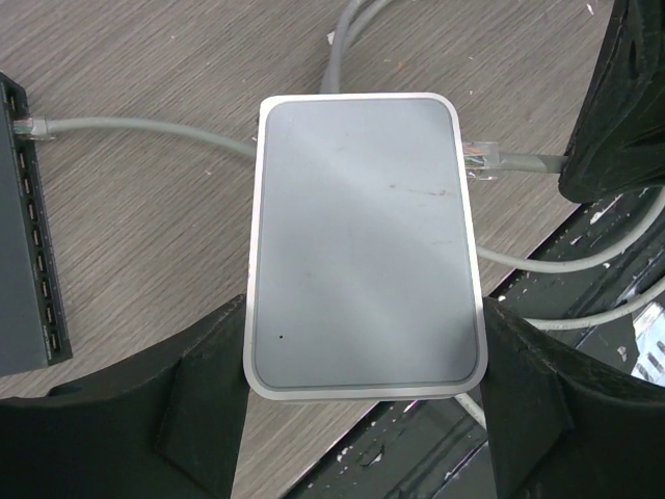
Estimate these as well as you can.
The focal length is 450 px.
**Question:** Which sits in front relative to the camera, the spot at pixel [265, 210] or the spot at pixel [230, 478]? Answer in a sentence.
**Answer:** Weighing the spot at pixel [265, 210] against the spot at pixel [230, 478] for camera distance, the nearer is the spot at pixel [230, 478].

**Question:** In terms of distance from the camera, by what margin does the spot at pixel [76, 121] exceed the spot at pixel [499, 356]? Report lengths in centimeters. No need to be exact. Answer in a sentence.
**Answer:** Relative to the camera, the spot at pixel [76, 121] is deeper than the spot at pixel [499, 356] by 15 cm.

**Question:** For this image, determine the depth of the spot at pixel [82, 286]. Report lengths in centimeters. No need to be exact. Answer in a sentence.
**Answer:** The spot at pixel [82, 286] lies at roughly 27 cm from the camera.

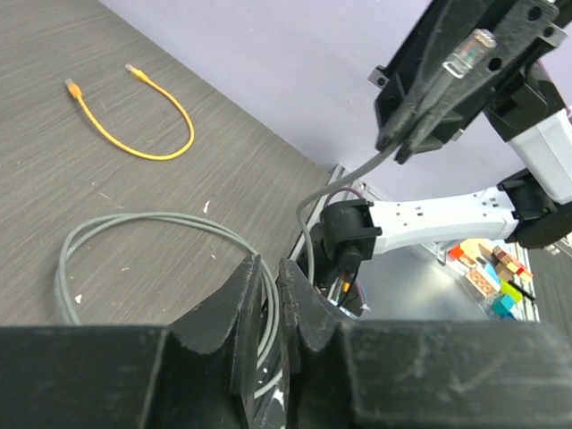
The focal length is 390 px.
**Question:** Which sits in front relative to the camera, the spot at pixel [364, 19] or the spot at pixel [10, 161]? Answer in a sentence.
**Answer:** Weighing the spot at pixel [364, 19] against the spot at pixel [10, 161] for camera distance, the nearer is the spot at pixel [10, 161].

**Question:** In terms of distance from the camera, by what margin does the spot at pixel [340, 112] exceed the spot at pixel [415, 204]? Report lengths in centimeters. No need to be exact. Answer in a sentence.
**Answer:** Relative to the camera, the spot at pixel [340, 112] is deeper than the spot at pixel [415, 204] by 23 cm.

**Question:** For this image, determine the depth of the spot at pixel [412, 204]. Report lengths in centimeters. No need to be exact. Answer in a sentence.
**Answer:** The spot at pixel [412, 204] lies at roughly 54 cm from the camera.

